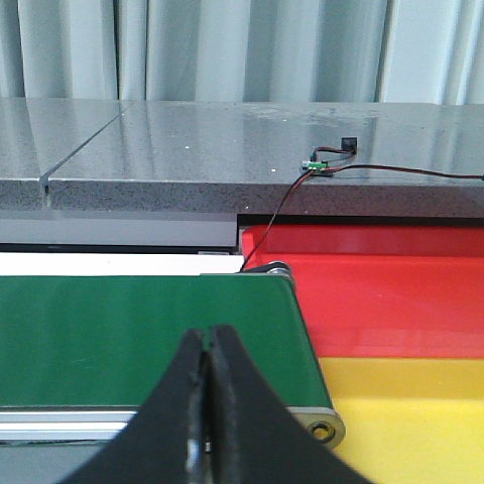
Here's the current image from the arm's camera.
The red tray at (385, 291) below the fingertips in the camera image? No.
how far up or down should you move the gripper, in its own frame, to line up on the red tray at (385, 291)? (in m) The up/down offset of the red tray at (385, 291) from the tool axis, in the end effector's frame, is 0.172 metres down.
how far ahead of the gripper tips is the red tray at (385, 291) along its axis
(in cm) Roughly 36.9 centimetres.
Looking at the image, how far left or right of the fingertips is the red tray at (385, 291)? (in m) For the red tray at (385, 291): 0.182 metres to the right.
